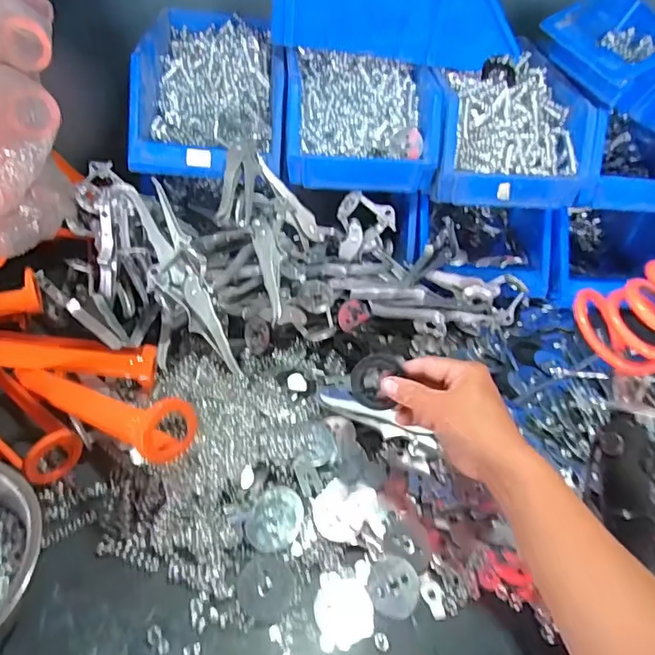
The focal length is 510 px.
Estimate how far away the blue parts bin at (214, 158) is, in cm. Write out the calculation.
Opposite edges: (202, 10), (202, 178)
Physical span ≈ 25.0 cm
Span in the image = 178 − 10 = 168 px
Distance = focal length × physical span / span in the image = 510 × 25.0 / 168 = 75.9 cm
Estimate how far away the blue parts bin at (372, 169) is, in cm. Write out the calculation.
Opposite edges: (285, 120), (442, 120)
Physical span ≈ 21.9 cm
Span in the image = 442 − 285 = 157 px
Distance = focal length × physical span / span in the image = 510 × 21.9 / 157 = 71.1 cm
